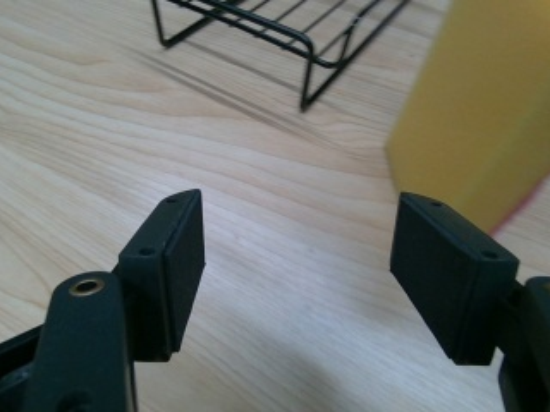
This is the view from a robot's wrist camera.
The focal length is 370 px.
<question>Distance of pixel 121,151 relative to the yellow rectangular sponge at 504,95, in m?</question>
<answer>0.169 m</answer>
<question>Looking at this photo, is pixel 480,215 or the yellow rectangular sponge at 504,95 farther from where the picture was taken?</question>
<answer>pixel 480,215</answer>
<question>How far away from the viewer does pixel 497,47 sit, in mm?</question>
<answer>118 mm</answer>
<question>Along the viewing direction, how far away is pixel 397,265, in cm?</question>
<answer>10.3 cm</answer>
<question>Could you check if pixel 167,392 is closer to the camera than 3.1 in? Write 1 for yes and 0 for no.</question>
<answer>0</answer>
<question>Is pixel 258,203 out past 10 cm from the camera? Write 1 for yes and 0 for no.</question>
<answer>1</answer>
